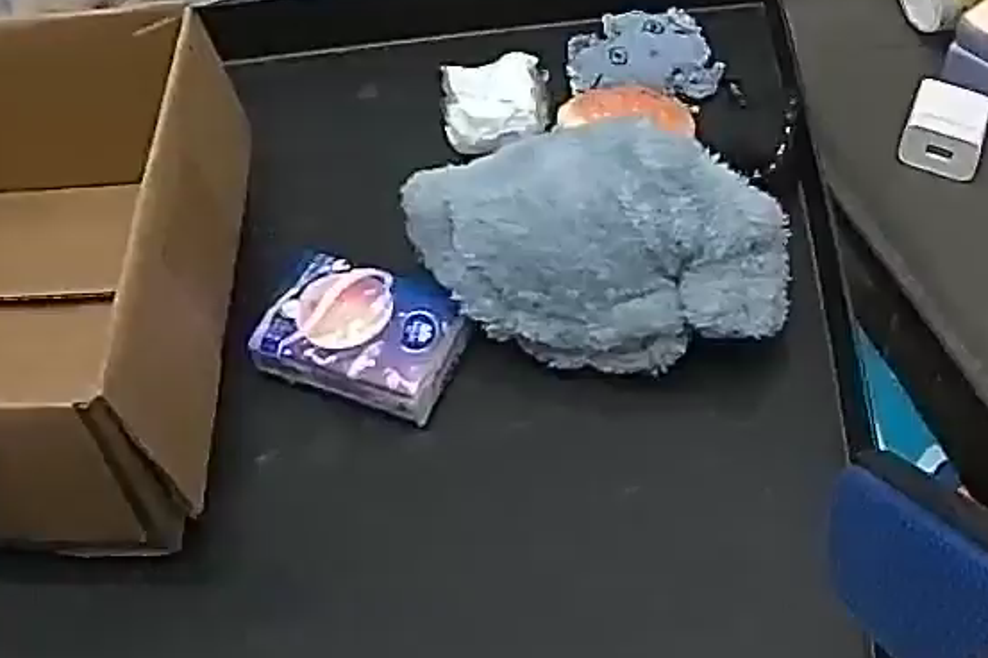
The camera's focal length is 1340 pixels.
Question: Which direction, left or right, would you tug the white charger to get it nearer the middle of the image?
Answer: left

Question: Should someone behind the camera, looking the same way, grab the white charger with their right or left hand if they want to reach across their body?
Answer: left

